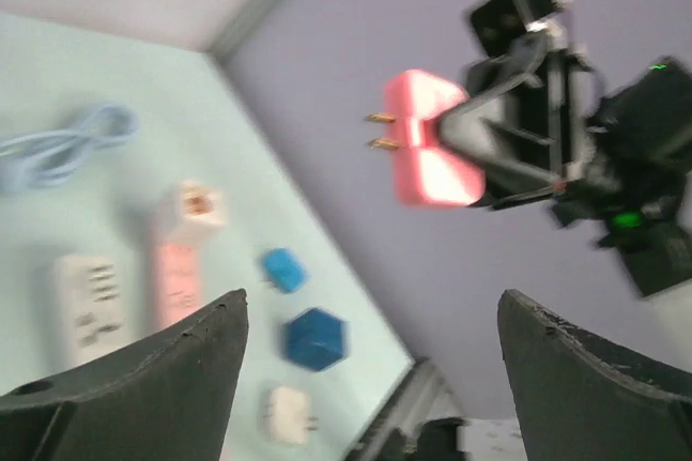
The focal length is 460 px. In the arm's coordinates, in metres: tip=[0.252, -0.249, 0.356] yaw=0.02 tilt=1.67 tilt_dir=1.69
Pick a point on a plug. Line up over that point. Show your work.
Plug: pixel (439, 181)
Where the gripper would land: below the image
Offset right in the image ≈ 0.034 m
Offset up in the image ≈ 0.091 m
Image right, in the arm's axes = (cos(yaw), sin(yaw)) = (cos(0.02), sin(0.02)) = (1.000, 0.020)
Image up, in the arm's axes = (-sin(yaw), cos(yaw)) = (-0.020, 1.000)
Move = offset right × image right + offset up × image up = 0.034 × (1.000, 0.020) + 0.091 × (-0.020, 1.000) = (0.032, 0.092) m
Goal = tip + move = (0.252, -0.249) + (0.032, 0.092) = (0.284, -0.157) m
Length of the move = √(0.032² + 0.092²) = 0.097 m
Lined up before moving (within 0.02 m)? 0.097 ≥ 0.02, so no
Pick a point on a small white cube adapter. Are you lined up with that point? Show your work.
Small white cube adapter: pixel (189, 220)
Where the gripper would land: below the image
Offset right in the image ≈ 0.006 m
Offset up in the image ≈ 0.294 m
Image right, in the arm's axes = (cos(yaw), sin(yaw)) = (cos(0.02), sin(0.02)) = (1.000, 0.020)
Image up, in the arm's axes = (-sin(yaw), cos(yaw)) = (-0.020, 1.000)
Move = offset right × image right + offset up × image up = 0.006 × (1.000, 0.020) + 0.294 × (-0.020, 1.000) = (0.000, 0.294) m
Goal = tip + move = (0.252, -0.249) + (0.000, 0.294) = (0.252, 0.045) m
Length of the move = √(0.000² + 0.294²) = 0.294 m
Lined up (within 0.02 m)? 0.294 ≥ 0.02, so no
